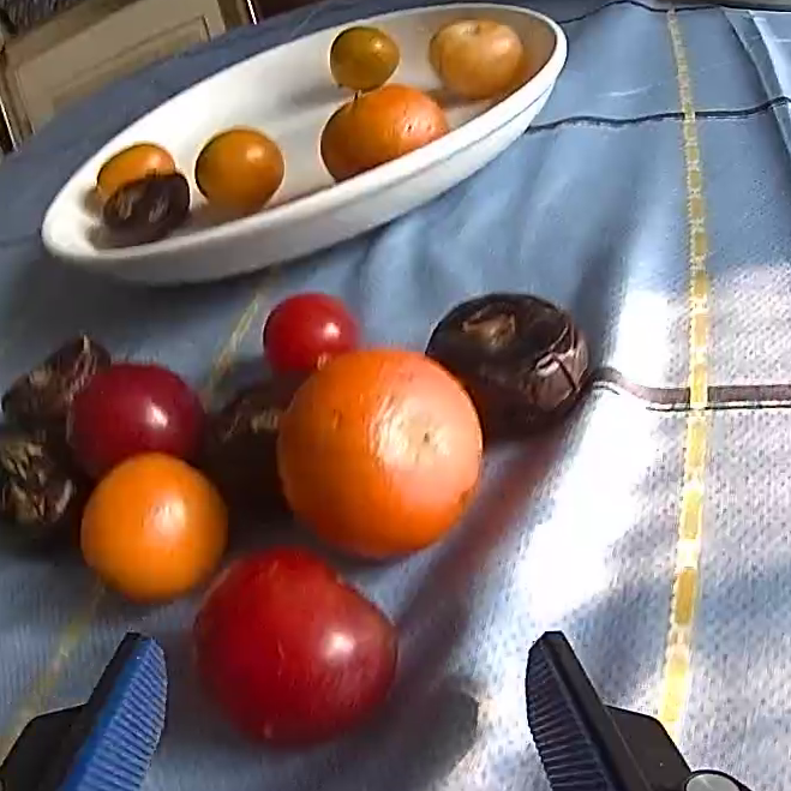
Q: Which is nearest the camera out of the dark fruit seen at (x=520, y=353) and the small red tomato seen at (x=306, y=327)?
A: The dark fruit
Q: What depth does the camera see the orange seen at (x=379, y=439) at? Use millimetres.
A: Around 146 millimetres
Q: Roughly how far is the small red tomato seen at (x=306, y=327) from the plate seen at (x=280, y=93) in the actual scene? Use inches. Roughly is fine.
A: Around 10 inches
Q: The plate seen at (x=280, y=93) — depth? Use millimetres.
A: Around 396 millimetres
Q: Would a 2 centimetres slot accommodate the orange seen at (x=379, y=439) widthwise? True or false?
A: False
